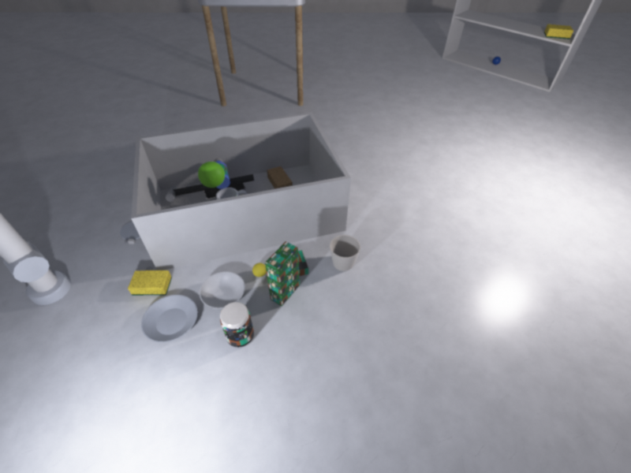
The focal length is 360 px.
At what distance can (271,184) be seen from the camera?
1369 millimetres

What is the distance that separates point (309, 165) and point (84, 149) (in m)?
0.952

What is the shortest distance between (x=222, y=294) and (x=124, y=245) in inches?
15.47

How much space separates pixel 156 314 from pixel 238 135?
0.659m

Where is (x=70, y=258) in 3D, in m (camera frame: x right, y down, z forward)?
(-0.757, 0.067, 1.121)

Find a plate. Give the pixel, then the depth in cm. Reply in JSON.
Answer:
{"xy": [169, 318], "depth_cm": 97.4}

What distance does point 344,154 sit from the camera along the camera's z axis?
1516mm

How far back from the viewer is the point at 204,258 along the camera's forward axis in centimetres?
110.7

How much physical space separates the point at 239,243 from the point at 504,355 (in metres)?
0.785

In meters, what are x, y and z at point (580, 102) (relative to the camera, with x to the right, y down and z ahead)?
(1.348, -0.685, 1.848)

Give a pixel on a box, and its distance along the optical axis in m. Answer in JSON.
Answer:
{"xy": [283, 273], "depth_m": 0.923}

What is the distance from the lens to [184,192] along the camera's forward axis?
1.276 meters

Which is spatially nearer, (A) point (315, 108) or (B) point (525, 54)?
(A) point (315, 108)

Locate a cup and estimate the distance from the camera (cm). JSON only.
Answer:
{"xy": [345, 250], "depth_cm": 112.1}

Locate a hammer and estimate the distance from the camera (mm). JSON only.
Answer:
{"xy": [202, 188], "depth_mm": 1284}

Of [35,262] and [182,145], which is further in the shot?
[182,145]

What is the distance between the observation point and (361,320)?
38.58 inches

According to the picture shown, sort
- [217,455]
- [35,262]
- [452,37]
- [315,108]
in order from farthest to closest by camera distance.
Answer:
1. [452,37]
2. [315,108]
3. [35,262]
4. [217,455]

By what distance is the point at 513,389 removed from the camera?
85.7cm

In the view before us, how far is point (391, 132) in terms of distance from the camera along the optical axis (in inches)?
64.46

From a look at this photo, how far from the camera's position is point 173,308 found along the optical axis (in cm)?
99.6
